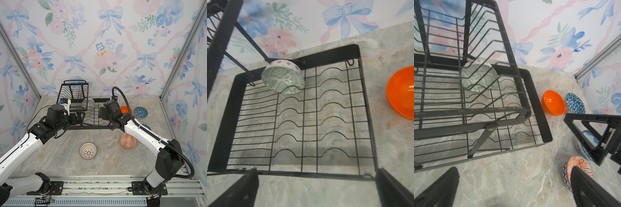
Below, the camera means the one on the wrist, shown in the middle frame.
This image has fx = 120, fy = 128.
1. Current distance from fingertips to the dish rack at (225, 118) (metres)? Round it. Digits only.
0.39
